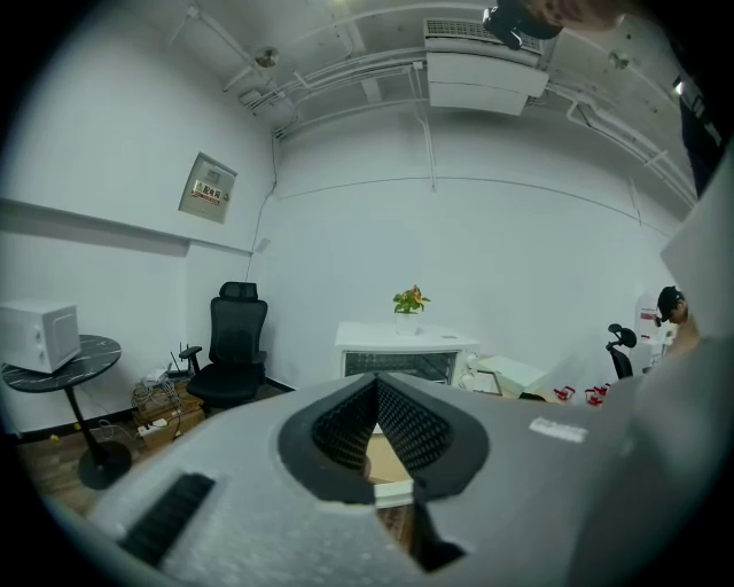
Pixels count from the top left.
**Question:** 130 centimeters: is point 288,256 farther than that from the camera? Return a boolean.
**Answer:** true

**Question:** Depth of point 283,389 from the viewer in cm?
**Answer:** 160.1 centimeters

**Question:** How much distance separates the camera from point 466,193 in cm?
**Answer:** 115.3 centimeters

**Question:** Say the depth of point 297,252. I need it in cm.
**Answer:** 155.5 centimeters

